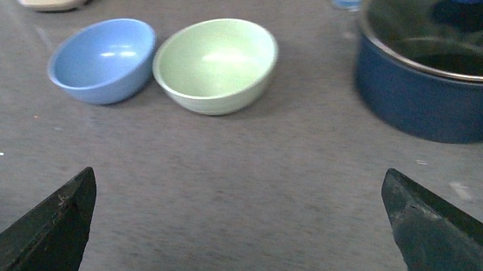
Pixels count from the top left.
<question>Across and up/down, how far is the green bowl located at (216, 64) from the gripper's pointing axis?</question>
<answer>0.7 cm right, then 10.6 cm down</answer>
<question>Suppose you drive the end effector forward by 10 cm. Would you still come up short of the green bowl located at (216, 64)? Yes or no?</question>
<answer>yes</answer>
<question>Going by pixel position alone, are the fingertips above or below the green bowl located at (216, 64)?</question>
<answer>below</answer>
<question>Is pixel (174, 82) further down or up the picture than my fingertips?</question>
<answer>up</answer>
